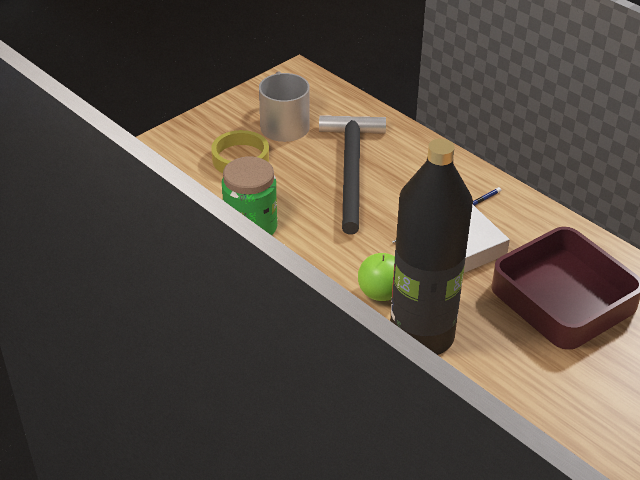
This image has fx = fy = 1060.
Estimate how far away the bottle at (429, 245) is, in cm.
126.9
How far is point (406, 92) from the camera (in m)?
3.327
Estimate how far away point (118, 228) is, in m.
1.185
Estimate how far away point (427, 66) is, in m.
2.248
